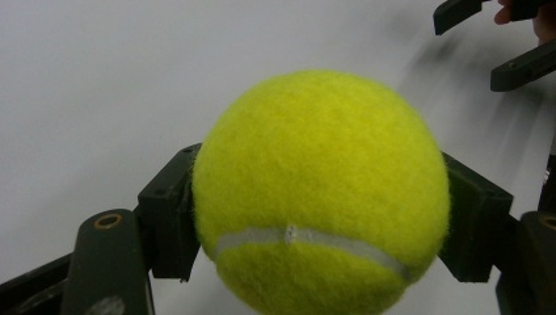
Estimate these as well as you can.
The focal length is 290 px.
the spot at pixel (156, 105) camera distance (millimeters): 197
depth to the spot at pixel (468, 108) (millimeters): 266
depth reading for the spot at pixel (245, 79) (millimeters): 223
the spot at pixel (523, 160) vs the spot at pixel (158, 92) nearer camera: spot at pixel (158, 92)
